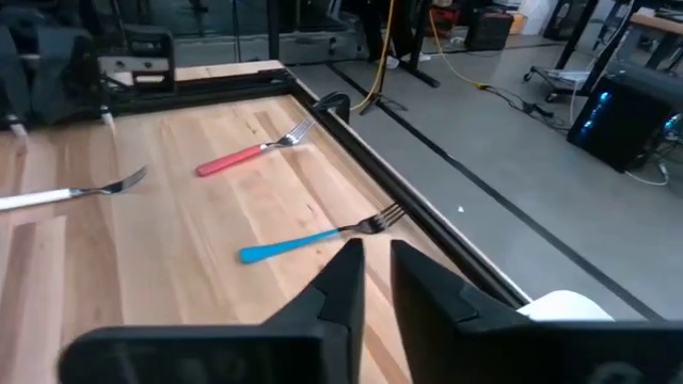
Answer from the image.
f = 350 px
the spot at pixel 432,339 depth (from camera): 2.7 inches.
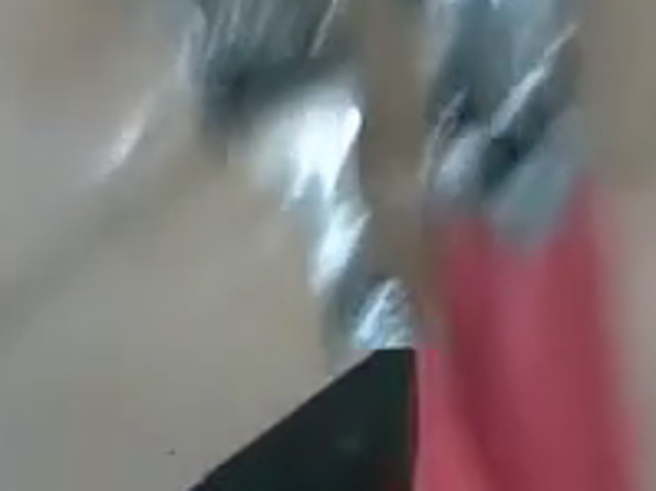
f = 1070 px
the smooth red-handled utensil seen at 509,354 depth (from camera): 7.5 inches.
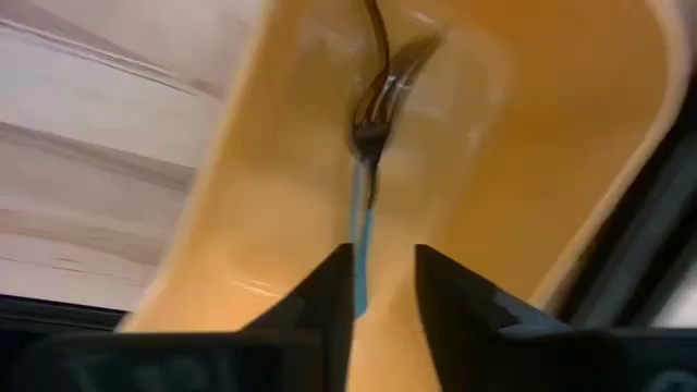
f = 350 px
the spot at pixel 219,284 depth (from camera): 8.1 inches.
